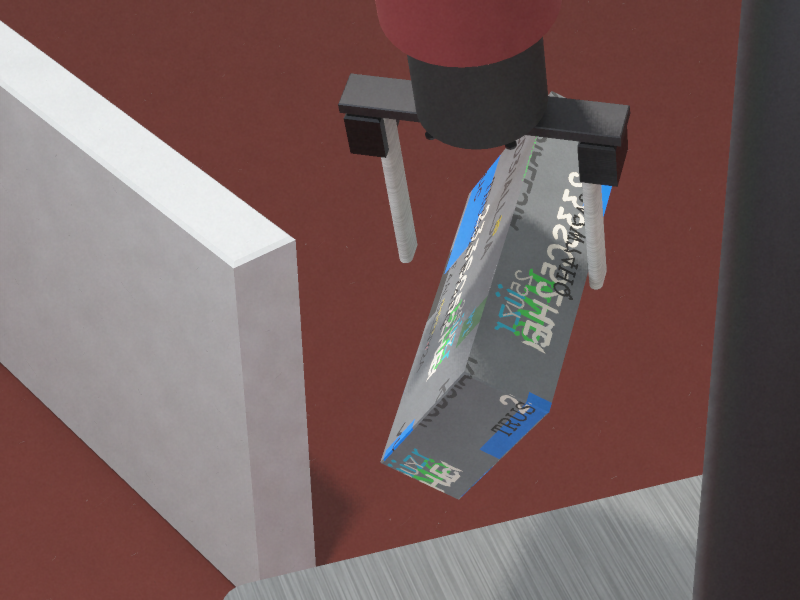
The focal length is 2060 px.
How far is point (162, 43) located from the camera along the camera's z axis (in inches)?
118.93

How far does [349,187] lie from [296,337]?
80.6 cm

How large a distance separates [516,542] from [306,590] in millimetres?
121

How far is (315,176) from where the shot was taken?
272.9cm

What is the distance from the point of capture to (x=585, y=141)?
0.848m

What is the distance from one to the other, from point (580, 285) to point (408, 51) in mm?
167

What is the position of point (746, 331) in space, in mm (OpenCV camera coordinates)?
(74, 7, 441)

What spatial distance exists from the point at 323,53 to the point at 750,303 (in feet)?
8.474

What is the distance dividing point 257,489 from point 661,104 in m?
1.099

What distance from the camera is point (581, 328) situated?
2454mm

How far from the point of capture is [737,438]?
1.504ft

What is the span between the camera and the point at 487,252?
0.935 metres

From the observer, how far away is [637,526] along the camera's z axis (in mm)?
1155

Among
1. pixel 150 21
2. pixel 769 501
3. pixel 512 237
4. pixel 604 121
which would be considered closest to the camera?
pixel 769 501

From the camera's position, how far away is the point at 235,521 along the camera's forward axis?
80.58 inches

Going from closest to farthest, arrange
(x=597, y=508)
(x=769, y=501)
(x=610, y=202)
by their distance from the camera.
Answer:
(x=769, y=501)
(x=597, y=508)
(x=610, y=202)

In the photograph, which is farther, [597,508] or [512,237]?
[597,508]

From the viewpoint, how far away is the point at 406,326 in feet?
8.083

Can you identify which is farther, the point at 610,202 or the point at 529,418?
the point at 610,202

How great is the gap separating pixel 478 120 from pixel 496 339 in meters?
0.106

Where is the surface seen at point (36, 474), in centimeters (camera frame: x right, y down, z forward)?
(-39.9, 19.2, 226.4)

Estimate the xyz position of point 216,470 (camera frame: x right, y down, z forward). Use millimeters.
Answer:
(-181, 168, 2034)
